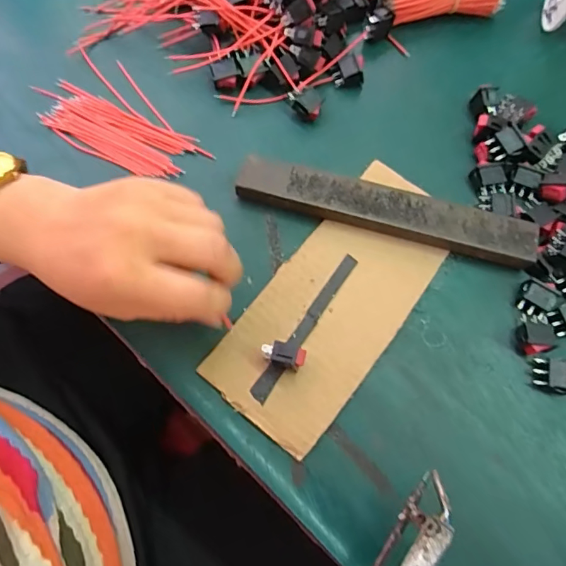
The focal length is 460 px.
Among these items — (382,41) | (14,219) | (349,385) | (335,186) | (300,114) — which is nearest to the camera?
(14,219)

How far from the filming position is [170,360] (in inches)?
11.14

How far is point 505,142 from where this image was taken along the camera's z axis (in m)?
0.32

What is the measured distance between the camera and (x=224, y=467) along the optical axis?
42.2 cm

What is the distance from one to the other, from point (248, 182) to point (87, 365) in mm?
261

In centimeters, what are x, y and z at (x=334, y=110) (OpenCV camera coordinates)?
(4.0, -13.4, 35.7)

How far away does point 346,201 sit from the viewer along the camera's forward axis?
0.31m

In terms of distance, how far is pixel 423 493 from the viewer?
0.24m

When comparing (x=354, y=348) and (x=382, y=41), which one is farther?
(x=382, y=41)

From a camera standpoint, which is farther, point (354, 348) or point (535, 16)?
point (535, 16)

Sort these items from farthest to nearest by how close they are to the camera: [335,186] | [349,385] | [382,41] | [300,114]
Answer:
1. [382,41]
2. [300,114]
3. [335,186]
4. [349,385]

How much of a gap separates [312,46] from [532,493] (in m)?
0.33

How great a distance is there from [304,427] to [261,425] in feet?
0.08

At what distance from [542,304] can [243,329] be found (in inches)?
7.62

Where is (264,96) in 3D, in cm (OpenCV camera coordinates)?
(-1.4, -14.4, 35.4)

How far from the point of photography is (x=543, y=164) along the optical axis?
0.33 m

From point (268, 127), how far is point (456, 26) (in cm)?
19.1

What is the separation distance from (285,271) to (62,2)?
11.92 inches

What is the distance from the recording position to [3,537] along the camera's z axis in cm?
27.8

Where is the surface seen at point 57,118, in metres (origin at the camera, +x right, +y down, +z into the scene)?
(-0.166, -0.121, 0.337)

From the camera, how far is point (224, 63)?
34.6 centimetres

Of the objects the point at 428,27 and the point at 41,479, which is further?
the point at 428,27

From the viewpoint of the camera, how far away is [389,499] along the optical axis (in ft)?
0.86
